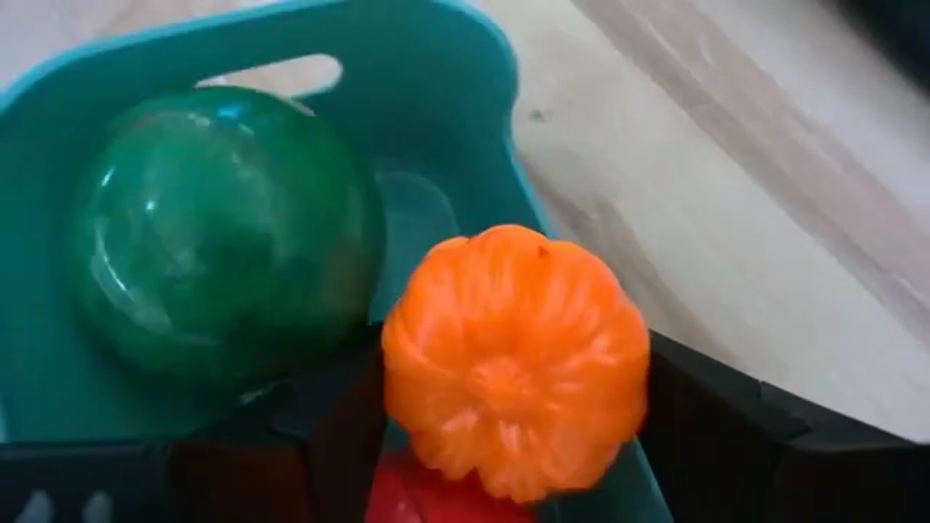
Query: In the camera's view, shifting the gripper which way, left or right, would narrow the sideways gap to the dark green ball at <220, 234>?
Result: left
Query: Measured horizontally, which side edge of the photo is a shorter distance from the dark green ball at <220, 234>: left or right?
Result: left
